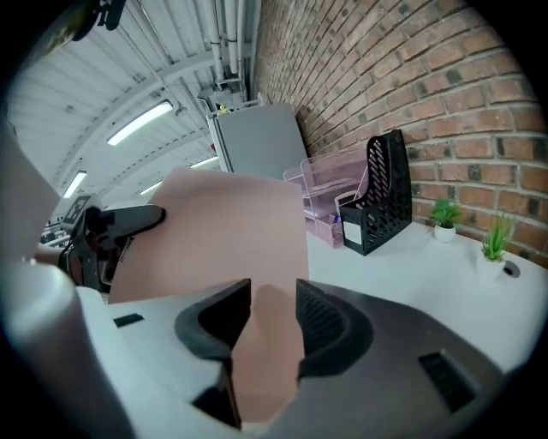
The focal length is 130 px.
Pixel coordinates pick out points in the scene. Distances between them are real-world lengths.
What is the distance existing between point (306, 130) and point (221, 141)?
56.7cm

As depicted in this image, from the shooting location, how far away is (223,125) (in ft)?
2.151

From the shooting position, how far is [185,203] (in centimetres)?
15.7

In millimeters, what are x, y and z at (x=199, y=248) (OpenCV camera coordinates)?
(-87, 35, 137)

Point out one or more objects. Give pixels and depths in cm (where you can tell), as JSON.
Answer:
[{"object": "folder", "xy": [223, 231], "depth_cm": 15.2}, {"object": "file holder", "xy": [385, 193]}]

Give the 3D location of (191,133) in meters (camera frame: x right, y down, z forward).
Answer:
(-2.027, -2.093, 2.541)

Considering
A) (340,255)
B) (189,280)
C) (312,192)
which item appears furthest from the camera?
(312,192)

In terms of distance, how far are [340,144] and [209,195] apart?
26.23 inches

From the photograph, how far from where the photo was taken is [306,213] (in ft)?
1.697

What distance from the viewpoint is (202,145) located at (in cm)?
307.3

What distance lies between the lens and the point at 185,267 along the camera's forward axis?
130mm

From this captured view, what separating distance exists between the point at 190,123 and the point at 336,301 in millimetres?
3507

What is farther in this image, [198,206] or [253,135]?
[253,135]

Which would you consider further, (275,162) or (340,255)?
(275,162)

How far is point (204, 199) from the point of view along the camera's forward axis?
6.47 inches

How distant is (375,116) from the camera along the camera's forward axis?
12.47 inches

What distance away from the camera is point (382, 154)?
0.332m

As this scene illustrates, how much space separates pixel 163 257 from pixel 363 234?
0.385 metres
